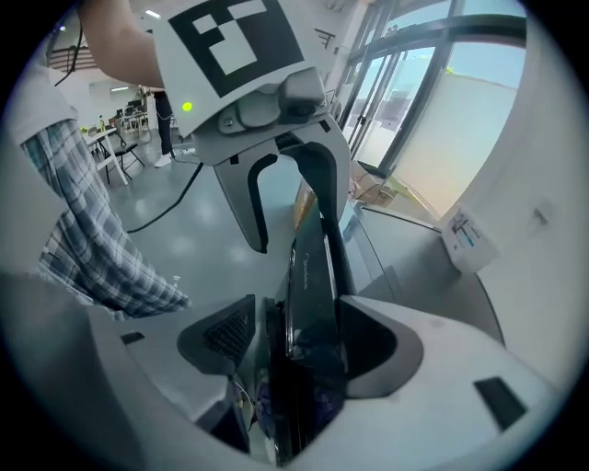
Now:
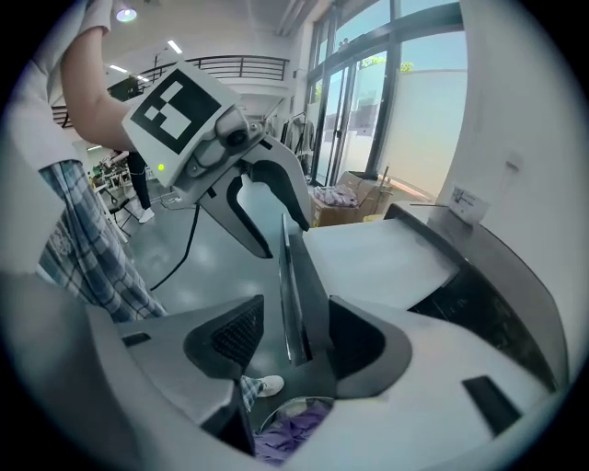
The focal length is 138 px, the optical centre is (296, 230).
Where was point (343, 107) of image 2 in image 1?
[375, 94]
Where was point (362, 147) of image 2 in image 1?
[382, 140]
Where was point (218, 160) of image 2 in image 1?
moved
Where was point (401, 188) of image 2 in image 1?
[409, 194]
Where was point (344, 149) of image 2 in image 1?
[364, 138]
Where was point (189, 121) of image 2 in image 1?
moved
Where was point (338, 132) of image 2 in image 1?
[363, 118]
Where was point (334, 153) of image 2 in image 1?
[353, 139]
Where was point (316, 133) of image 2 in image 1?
[341, 115]
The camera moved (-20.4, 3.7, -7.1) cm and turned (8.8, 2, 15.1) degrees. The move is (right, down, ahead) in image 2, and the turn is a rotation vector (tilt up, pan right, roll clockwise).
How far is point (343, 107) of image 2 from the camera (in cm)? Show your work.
Same point in image 1: (375, 94)
Lens distortion: too large to triangulate
Depth: about 185.1 cm
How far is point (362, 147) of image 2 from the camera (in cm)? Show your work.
Same point in image 1: (382, 140)
Lens distortion: too large to triangulate
Depth: about 173.6 cm
